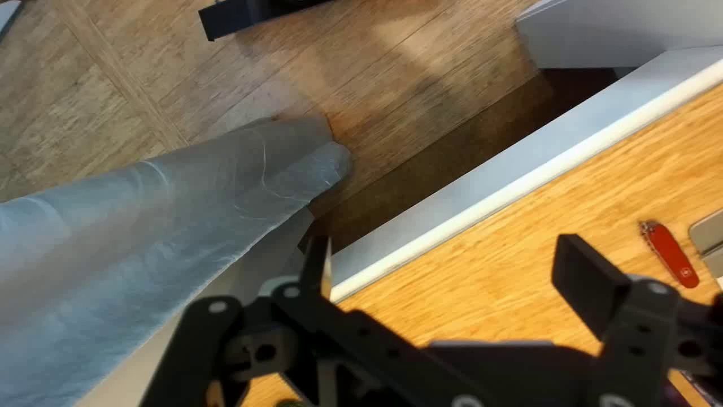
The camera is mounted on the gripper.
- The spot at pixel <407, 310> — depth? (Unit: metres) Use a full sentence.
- The spot at pixel <407, 310> is at a depth of 0.509 metres.
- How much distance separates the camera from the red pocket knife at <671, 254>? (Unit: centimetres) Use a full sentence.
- In camera coordinates, the red pocket knife at <671, 254> has a depth of 44.2 centimetres.
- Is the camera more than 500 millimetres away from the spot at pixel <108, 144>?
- Yes
